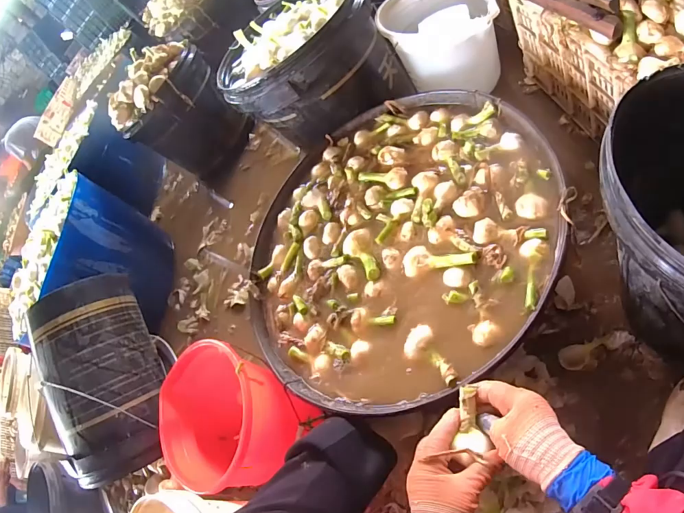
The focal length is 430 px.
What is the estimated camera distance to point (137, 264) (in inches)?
52.27

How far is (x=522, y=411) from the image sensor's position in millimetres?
349

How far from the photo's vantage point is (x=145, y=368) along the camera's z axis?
865 mm

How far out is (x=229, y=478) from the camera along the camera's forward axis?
0.592 metres

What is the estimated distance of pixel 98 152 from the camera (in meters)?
1.996

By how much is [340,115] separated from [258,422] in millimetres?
635

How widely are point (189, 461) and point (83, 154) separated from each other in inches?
73.49

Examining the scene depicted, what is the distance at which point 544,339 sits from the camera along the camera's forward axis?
0.643m

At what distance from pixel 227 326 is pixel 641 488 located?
102.8 cm

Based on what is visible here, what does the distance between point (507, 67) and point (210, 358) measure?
94.3 cm

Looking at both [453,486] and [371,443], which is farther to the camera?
[371,443]

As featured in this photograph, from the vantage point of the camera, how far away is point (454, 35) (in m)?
0.825

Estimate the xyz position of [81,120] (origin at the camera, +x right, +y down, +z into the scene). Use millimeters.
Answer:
(-1153, -594, 1512)

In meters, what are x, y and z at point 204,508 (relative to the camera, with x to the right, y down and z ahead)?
(-0.214, 0.332, 0.499)

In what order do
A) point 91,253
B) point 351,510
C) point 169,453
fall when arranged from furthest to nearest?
point 91,253
point 169,453
point 351,510

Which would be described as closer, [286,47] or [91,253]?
[286,47]

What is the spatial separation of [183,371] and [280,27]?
2.451 ft

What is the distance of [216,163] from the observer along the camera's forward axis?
1.426 m

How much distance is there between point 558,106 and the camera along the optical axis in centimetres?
83.4

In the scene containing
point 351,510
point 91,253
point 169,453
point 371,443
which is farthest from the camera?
point 91,253

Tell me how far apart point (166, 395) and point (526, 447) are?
68.7 cm

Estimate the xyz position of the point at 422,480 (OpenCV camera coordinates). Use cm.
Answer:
(7.0, 22.1, 37.4)

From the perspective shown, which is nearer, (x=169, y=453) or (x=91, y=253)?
(x=169, y=453)
